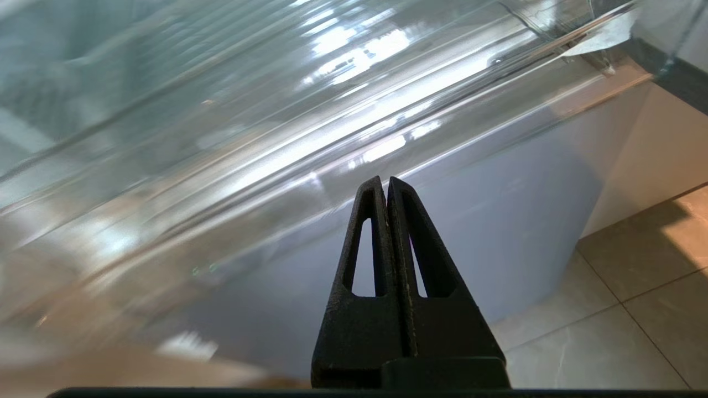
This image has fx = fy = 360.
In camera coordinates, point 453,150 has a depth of 0.306 meters.
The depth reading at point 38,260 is 0.318 meters.
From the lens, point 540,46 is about 0.308 meters away.
